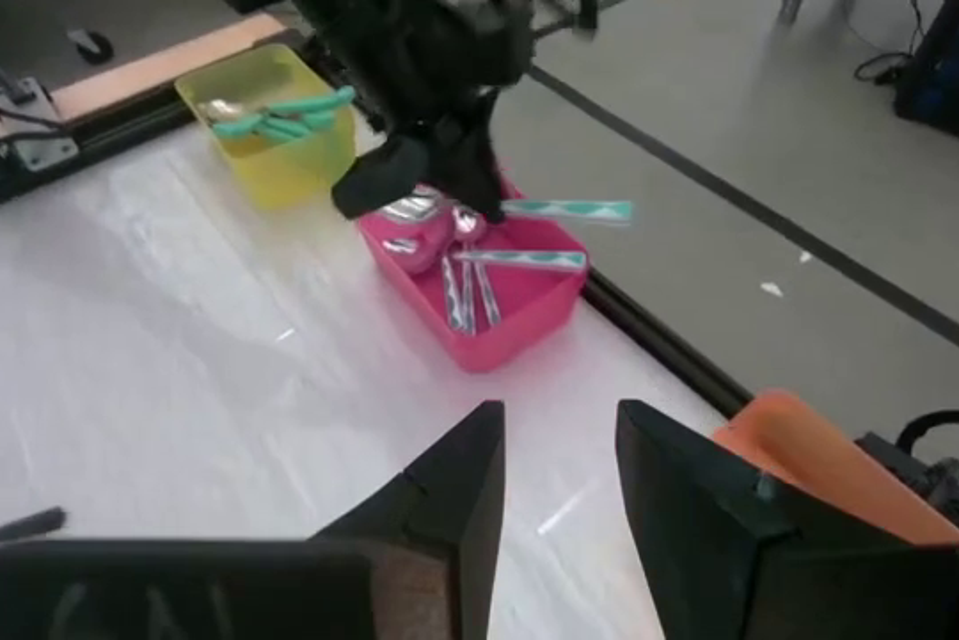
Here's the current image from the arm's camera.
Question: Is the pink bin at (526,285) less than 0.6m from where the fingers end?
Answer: Yes

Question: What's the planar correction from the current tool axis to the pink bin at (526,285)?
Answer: Right 0.9cm; down 9.1cm

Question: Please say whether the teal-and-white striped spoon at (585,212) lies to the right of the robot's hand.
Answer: Yes

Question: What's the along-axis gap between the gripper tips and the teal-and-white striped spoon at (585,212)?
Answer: Roughly 33.6cm

